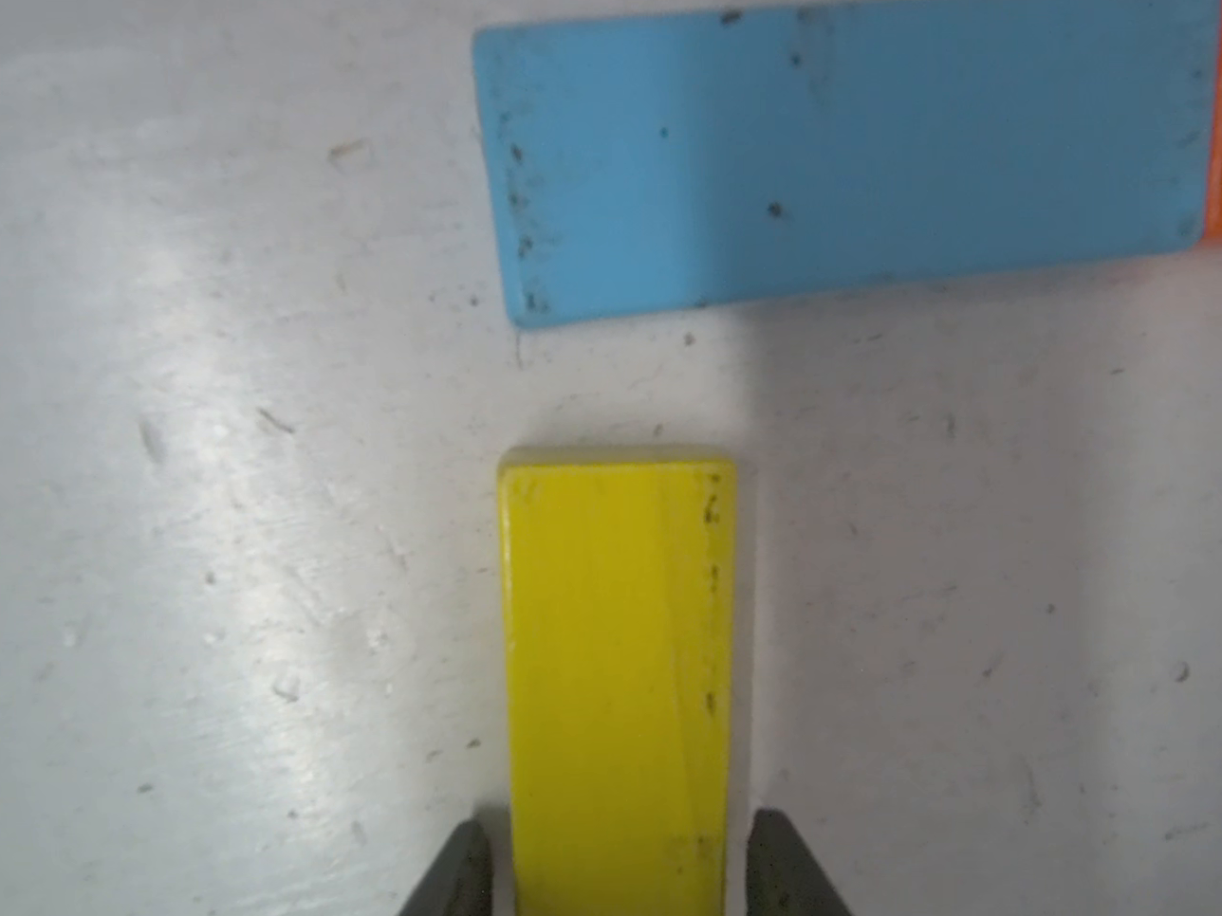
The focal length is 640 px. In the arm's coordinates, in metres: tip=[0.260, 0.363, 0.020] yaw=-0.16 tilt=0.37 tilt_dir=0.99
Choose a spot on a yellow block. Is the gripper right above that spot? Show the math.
Yellow block: at (621, 691)
Where the gripper would land: (601, 860)
Error right in the image ≈ -0.001 m
Error up in the image ≈ 0.029 m
Image right, in the arm's axes = (cos(yaw), sin(yaw)) = (cos(-0.16), sin(-0.16)) = (0.987, -0.159)
Image up, in the arm's axes = (-sin(yaw), cos(yaw)) = (0.159, 0.987)
Move = error right * image right + error up * image up = -0.001 * (0.987, -0.159) + 0.029 * (0.159, 0.987) = (0.004, 0.029) m
Target = tip + move = (0.260, 0.363) + (0.004, 0.029) = (0.264, 0.392) m
Length of the move = sqrt(0.004^2 + 0.029^2) = 0.029 m
Lined up (within 0.02 m)? 0.029 >= 0.02, so no
